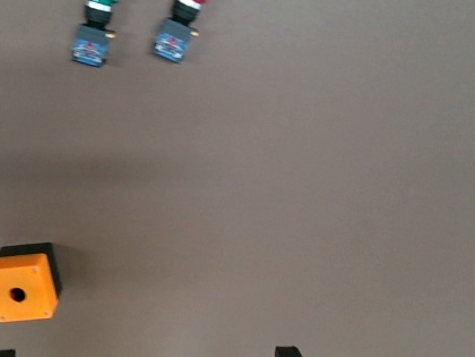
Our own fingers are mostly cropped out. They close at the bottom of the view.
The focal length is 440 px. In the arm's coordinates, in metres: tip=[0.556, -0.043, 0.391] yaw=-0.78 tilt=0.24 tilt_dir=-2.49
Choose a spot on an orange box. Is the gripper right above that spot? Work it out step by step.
Orange box: pixel (18, 281)
Spot straight below the gripper: (174, 130)
Gap right in the picture ~ -0.196 m
Gap up in the picture ~ -0.176 m
Picture right, in the arm's axes = (cos(yaw), sin(yaw)) = (cos(-0.78), sin(-0.78)) = (0.711, -0.703)
Picture up, in the arm's axes = (-sin(yaw), cos(yaw)) = (0.703, 0.711)
Move = gap right * picture right + gap up * picture up = -0.196 * (0.711, -0.703) + (-0.176) * (0.703, 0.711) = (-0.263, 0.013) m
Target = tip + move = (0.556, -0.043) + (-0.263, 0.013) = (0.293, -0.030) m
Distance to move = sqrt((-0.263)**2 + 0.013**2) = 0.263 m
Lined up (within 0.02 m)? 0.263 >= 0.02, so no
